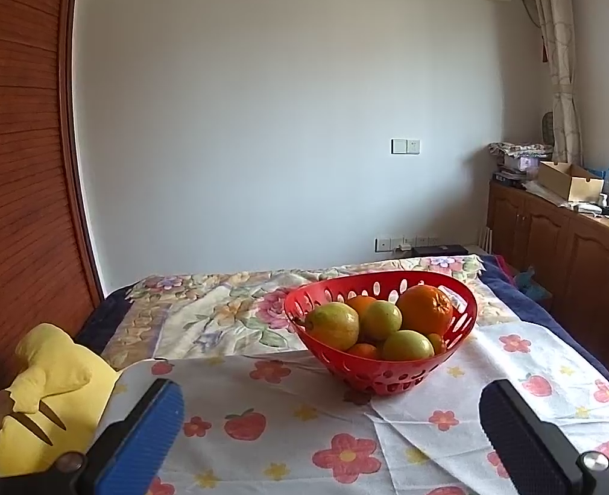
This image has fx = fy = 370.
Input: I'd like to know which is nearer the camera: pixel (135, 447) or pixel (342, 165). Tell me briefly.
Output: It's pixel (135, 447).
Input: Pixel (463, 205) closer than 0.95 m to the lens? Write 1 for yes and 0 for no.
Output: 0
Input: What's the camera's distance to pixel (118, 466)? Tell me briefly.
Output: Its depth is about 0.07 m.
